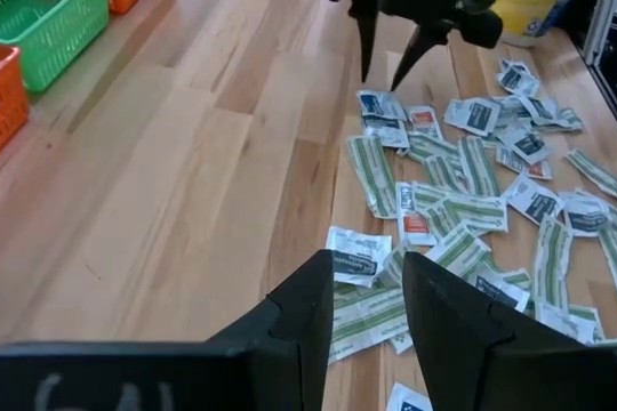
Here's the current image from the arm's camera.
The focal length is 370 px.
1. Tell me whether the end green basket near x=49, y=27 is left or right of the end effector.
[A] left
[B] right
A
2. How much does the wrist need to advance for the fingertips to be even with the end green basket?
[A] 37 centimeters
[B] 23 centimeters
B
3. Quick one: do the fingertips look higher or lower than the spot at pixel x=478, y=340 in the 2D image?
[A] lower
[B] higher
B
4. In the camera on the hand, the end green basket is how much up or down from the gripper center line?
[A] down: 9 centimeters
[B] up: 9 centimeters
B
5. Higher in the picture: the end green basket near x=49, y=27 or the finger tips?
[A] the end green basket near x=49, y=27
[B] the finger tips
A
